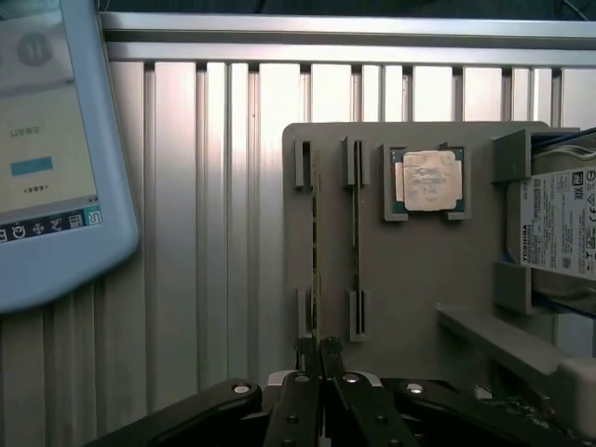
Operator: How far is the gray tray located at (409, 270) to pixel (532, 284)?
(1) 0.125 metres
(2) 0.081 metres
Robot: 2
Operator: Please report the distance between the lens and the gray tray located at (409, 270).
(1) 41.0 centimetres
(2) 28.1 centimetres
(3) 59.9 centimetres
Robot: 2
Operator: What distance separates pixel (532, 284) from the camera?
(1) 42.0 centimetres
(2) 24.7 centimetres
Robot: 2
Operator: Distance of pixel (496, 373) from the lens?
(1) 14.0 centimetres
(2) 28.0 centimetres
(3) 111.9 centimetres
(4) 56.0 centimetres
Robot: 2
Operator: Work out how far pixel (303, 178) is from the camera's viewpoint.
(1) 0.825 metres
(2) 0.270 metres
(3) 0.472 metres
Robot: 2
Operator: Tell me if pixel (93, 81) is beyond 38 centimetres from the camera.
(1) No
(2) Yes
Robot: 1
